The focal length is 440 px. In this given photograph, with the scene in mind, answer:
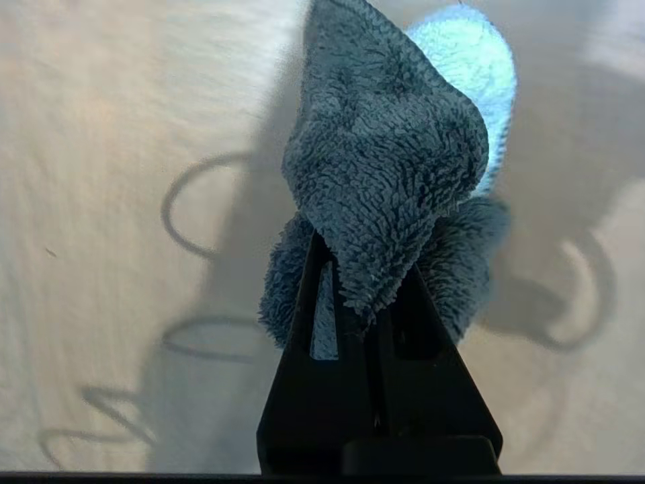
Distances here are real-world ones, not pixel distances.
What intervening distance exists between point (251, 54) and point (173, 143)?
0.237ft

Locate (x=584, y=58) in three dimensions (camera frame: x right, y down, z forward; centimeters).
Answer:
(12.1, -8.5, 20.2)

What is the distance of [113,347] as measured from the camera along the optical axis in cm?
33.8

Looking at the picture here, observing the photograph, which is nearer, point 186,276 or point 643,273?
point 643,273

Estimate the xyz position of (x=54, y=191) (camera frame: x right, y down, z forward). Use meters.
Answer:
(-0.184, -0.034, 0.296)

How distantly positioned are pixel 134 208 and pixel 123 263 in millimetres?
45

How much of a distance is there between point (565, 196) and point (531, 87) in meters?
0.059

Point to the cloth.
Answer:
(384, 154)

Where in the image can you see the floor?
(56, 202)

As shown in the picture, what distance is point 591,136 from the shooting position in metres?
0.213

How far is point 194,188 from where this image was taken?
0.271 meters

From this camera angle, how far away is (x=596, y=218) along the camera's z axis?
0.227 meters

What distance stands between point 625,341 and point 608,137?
4.66 inches

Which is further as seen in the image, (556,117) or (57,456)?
(57,456)

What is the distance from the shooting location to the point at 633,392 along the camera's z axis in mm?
258

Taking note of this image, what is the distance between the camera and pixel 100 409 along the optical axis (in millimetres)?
368

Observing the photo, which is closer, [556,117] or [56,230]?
[556,117]

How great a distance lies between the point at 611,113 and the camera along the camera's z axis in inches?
8.19

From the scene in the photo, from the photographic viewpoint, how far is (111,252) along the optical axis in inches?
11.99
